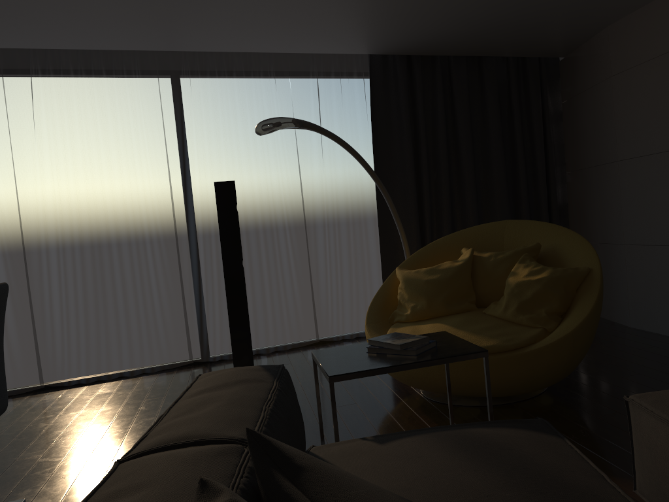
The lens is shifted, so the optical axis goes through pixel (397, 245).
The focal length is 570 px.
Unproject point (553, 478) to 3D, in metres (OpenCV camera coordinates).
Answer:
(0.37, 0.56, 1.38)

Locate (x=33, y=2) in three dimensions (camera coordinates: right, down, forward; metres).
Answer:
(-2.08, -1.39, 3.29)

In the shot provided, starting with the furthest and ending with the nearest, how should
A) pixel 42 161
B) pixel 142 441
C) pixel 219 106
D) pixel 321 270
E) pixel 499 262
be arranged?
pixel 321 270 > pixel 219 106 > pixel 42 161 > pixel 499 262 > pixel 142 441

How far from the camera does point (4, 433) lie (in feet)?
11.5

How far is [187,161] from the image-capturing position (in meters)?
4.83

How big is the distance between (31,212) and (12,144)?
0.53 metres

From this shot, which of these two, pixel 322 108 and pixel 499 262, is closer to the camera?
pixel 499 262

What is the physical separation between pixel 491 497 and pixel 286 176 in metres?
4.19

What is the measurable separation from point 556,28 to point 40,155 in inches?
164

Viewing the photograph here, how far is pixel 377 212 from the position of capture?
198 inches

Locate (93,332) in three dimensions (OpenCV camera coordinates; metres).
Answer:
(-2.43, 0.69, 4.59)

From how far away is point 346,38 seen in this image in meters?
4.42

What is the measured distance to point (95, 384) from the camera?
454cm

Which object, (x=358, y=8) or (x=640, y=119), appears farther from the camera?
(x=640, y=119)

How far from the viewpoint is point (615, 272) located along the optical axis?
500 centimetres

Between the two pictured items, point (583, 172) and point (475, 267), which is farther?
point (583, 172)

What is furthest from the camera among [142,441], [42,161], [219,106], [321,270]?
[321,270]

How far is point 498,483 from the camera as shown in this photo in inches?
52.9

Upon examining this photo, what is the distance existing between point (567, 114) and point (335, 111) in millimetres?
2270

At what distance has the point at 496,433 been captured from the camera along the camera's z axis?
167 cm

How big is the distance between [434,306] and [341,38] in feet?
7.34

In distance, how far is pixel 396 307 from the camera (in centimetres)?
388

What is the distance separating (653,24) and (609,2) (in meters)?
0.37
